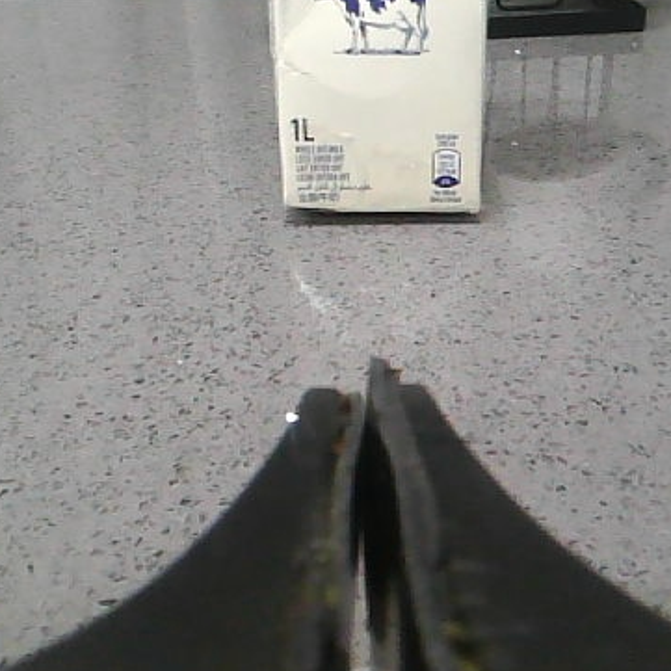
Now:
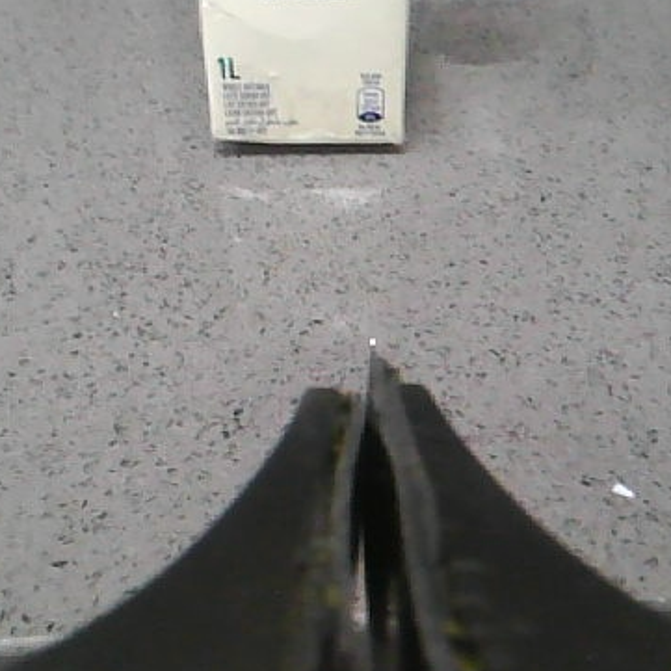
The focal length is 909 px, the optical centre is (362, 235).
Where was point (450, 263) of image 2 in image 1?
[538, 318]
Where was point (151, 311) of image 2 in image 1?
[217, 359]
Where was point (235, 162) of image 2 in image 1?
[306, 231]
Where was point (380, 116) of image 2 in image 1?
[455, 180]
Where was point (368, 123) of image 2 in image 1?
[444, 189]
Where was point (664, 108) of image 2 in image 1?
out of view
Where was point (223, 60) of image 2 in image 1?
[297, 121]
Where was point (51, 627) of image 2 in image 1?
hidden
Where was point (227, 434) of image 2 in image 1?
hidden
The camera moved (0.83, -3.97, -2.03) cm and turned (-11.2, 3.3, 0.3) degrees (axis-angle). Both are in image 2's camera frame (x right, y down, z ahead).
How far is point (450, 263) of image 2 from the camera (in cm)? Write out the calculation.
In image 1: (538, 318)
Lens distortion: small
With the camera's turn undone = (538, 318) rotated by (11.2, -3.3, -0.3) degrees = (484, 139)
Shift in y = 139 - 263 = -124 px
Pixels from centre = 139 - 235 = -96 px
Depth = (focal length × move down - pixels from centre × move ahead) / shift = (909 × (-3.97) - (-96) × (-2.03)) / (-124) = (-3608.73 - 194.88) / (-124) = -3803.61 / (-124) = 30.7 cm
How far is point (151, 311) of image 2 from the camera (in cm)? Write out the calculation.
In image 1: (217, 359)
Lens distortion: small
With the camera's turn undone = (217, 359) rotated by (11.2, -3.3, -0.3) degrees = (164, 182)
Shift in y = 182 - 311 = -129 px
Pixels from centre = 182 - 235 = -53 px
Depth = (focal length × move down - pixels from centre × move ahead) / shift = (909 × (-3.97) - (-53) × (-2.03)) / (-129) = (-3608.73 - 107.59) / (-129) = -3716.32 / (-129) = 28.8 cm
